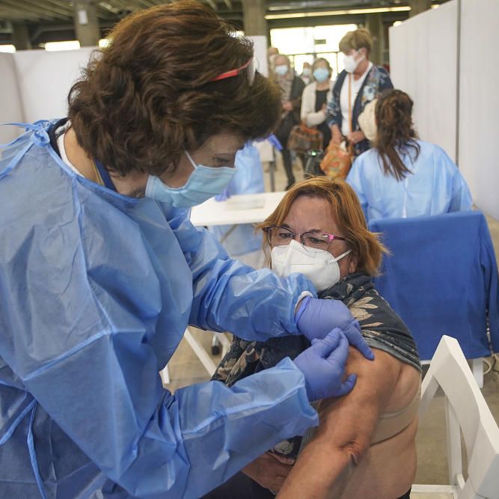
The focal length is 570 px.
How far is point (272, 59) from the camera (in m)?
6.395
